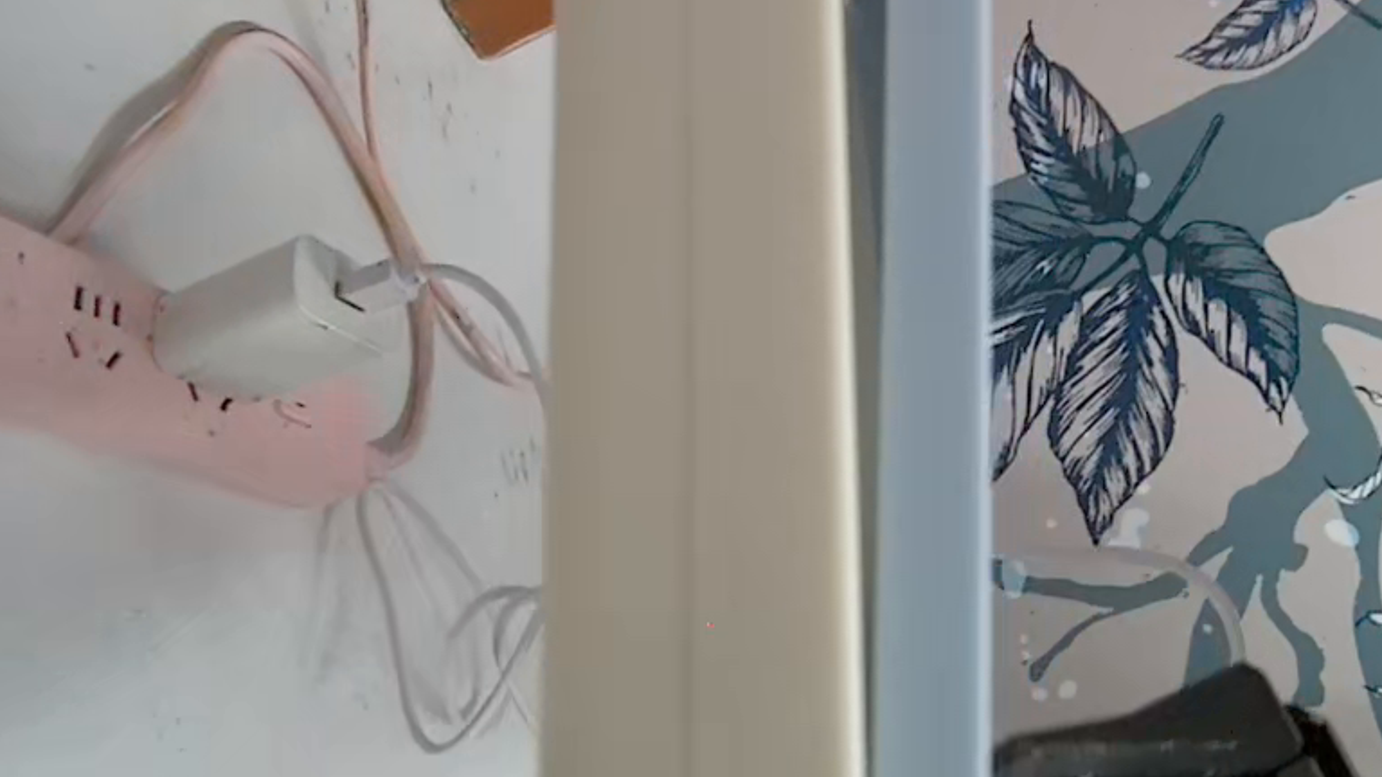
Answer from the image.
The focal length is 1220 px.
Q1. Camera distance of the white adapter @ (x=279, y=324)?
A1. 361 millimetres

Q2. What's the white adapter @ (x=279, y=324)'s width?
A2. 44 millimetres

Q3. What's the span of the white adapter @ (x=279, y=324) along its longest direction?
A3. 76 millimetres

